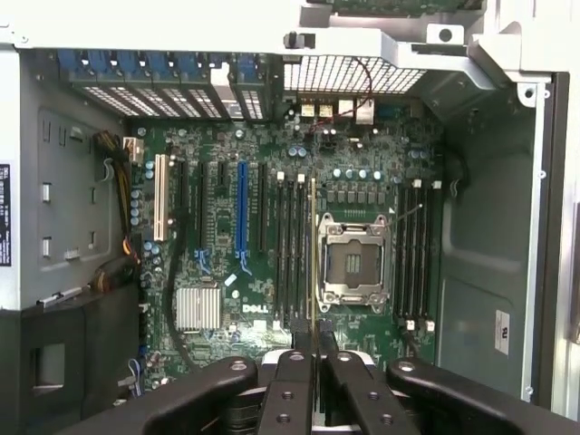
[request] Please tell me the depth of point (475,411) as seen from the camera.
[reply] 8.3 cm.
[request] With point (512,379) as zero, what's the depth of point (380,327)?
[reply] 12.2 cm.
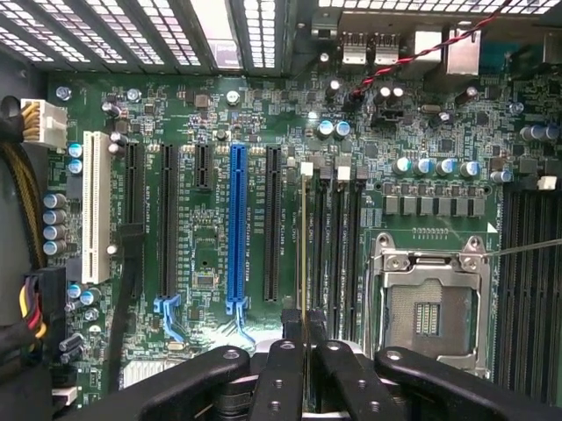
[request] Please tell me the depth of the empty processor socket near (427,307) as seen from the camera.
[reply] 20.8 cm.
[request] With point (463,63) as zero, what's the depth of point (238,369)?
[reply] -8.2 cm.
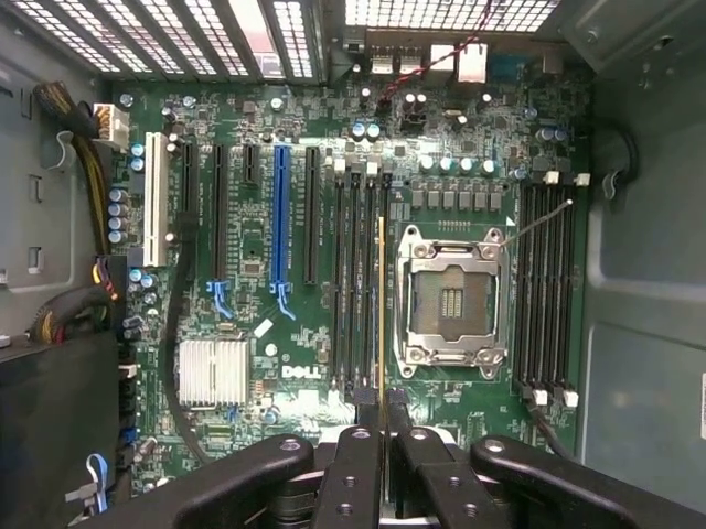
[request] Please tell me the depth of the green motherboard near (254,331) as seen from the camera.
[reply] 29.4 cm.
